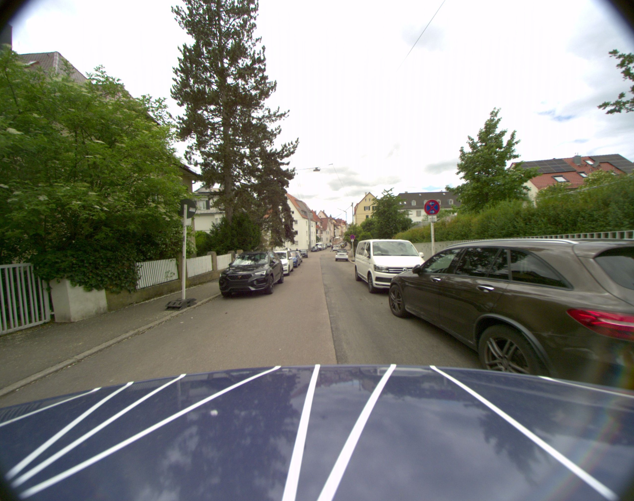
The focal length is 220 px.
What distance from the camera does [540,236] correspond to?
236 inches

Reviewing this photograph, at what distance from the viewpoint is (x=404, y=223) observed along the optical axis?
146 feet

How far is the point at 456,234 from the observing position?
9.67m

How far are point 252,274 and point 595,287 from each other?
24.1 ft

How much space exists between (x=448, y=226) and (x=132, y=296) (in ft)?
41.4

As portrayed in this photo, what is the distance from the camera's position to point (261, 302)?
763 cm

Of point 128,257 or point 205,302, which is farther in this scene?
point 205,302

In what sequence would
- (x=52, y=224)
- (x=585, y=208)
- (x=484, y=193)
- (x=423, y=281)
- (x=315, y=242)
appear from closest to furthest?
(x=423, y=281) → (x=585, y=208) → (x=52, y=224) → (x=484, y=193) → (x=315, y=242)

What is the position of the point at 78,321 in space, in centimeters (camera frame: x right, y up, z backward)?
(-556, -166, -524)

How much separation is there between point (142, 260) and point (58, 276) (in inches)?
150

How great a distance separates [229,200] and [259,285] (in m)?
10.6

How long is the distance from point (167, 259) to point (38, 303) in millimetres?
3856

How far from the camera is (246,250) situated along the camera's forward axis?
697 inches

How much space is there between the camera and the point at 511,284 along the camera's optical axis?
236cm

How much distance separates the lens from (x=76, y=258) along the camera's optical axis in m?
5.29

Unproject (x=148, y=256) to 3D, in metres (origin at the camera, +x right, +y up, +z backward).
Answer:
(-5.83, -0.21, -7.77)

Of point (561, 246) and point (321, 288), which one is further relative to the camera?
point (321, 288)

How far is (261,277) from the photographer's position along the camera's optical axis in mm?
7882

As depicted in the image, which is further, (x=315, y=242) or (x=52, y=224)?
(x=315, y=242)

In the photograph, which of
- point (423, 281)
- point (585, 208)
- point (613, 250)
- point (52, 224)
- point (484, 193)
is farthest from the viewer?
point (484, 193)

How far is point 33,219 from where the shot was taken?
12.7ft

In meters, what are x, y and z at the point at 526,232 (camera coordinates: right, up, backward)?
(5.97, 0.50, -6.36)

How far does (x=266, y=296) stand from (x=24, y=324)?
17.8 ft
